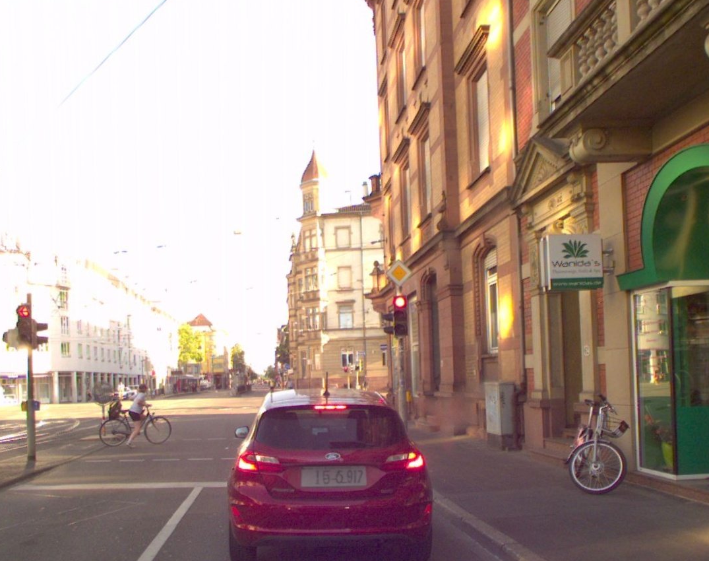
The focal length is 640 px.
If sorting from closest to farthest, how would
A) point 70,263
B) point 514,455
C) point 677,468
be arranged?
point 677,468 → point 514,455 → point 70,263

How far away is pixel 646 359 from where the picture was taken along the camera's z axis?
331 inches

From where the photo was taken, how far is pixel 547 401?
10.9 meters

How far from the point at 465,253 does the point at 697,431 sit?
823cm

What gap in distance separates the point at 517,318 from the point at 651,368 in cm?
411

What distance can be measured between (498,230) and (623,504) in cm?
729

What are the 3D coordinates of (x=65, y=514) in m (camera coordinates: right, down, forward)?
(-3.42, 2.70, 6.94)

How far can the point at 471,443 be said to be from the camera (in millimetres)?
13353

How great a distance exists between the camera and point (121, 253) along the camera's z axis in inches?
774

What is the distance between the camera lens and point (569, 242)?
28.8 ft

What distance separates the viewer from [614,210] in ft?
29.2

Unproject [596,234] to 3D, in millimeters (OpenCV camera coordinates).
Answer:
(3237, -553, 9277)

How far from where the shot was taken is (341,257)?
64.7 metres

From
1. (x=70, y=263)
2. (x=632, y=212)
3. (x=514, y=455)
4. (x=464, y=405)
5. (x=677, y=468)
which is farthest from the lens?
(x=70, y=263)

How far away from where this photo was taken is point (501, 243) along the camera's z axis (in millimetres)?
13180

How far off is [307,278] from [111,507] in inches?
2275

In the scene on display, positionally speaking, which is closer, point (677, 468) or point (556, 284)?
point (677, 468)

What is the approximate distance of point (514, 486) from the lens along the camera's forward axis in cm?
818

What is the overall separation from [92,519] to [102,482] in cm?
282

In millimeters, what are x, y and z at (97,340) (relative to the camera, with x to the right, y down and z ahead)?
(-32105, 7345, 76486)

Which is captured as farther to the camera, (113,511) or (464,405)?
(464,405)

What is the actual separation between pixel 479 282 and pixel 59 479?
31.8ft

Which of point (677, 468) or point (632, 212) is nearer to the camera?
point (677, 468)
